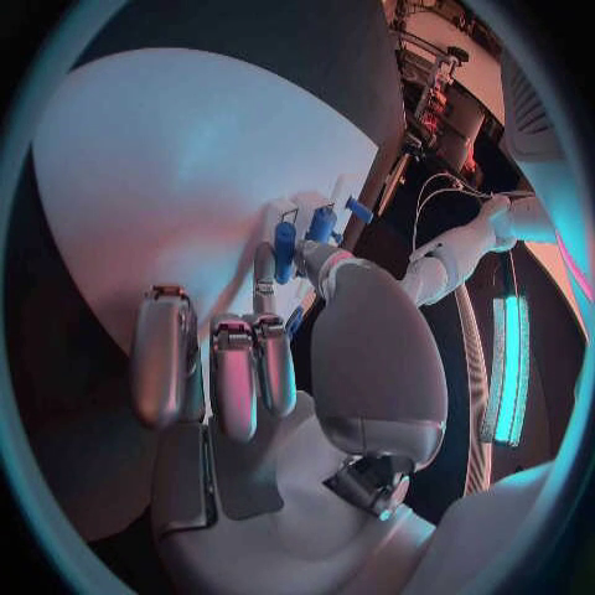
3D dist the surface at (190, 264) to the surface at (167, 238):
2.0 cm
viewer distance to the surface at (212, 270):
9.7 cm
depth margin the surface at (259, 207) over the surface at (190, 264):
2.2 cm
